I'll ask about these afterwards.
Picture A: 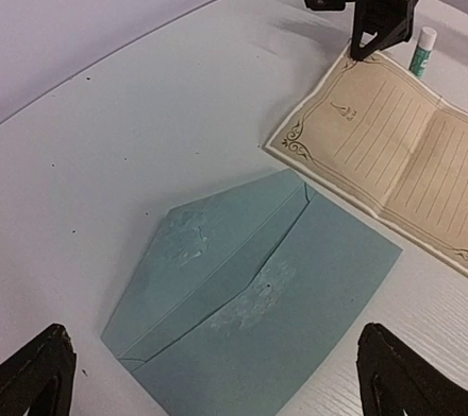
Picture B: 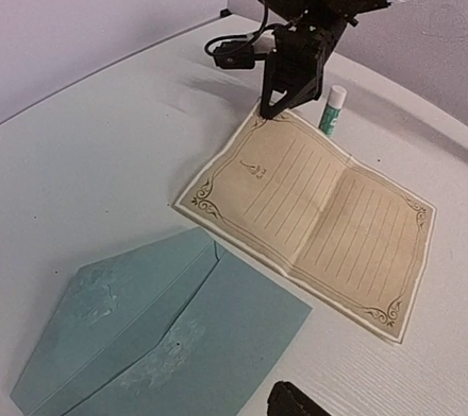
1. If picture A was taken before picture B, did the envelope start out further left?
no
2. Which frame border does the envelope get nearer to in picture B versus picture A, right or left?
left
